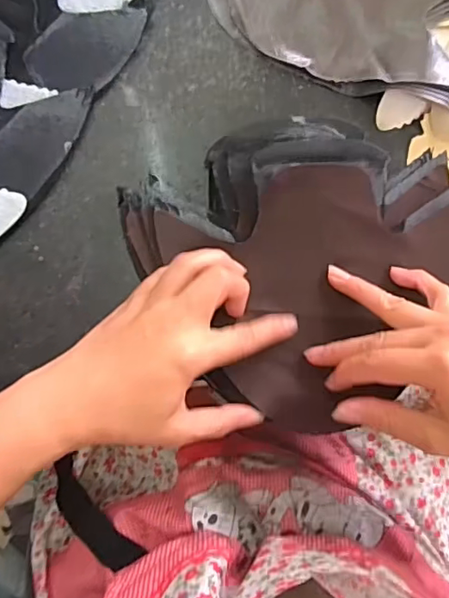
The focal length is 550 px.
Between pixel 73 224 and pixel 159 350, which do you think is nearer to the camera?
pixel 159 350

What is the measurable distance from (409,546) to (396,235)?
22.2 cm

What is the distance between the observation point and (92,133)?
15.01 inches

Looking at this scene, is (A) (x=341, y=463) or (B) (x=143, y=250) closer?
(B) (x=143, y=250)

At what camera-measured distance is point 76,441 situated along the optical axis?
308 mm

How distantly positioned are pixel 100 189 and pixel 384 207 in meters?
0.197

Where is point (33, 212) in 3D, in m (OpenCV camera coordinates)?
(-0.130, -0.060, 0.382)

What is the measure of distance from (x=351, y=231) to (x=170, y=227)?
0.120 m

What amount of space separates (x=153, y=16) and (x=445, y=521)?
1.486 ft

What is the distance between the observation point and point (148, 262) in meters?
0.364

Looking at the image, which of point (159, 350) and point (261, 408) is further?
point (261, 408)

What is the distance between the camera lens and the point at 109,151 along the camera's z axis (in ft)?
1.256

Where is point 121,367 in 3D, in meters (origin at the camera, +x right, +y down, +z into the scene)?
(-0.056, 0.037, 0.307)

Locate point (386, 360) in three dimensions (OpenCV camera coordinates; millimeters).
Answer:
(94, 35, 309)

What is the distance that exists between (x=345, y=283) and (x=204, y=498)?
180 mm

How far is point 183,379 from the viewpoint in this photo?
1.044 feet

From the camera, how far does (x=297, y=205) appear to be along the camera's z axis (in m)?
0.350

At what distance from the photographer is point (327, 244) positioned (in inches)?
14.00

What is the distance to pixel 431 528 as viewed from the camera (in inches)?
17.22

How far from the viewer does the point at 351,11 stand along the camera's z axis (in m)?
0.376

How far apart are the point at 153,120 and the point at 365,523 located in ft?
1.067

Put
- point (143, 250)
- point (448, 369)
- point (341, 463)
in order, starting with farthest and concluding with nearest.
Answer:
point (341, 463) > point (143, 250) > point (448, 369)

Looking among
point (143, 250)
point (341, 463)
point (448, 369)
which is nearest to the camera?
point (448, 369)
